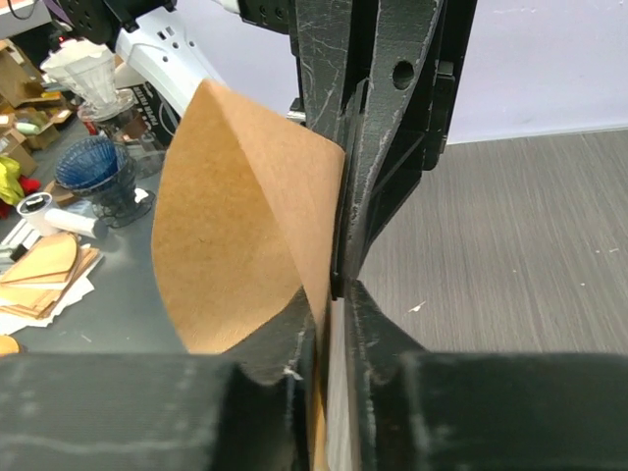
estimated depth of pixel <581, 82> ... 0.647 metres
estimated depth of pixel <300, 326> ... 0.097 metres
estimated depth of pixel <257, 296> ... 0.133 metres
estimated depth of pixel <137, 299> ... 0.599 metres
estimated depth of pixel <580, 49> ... 0.612 metres
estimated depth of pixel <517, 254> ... 0.507 metres
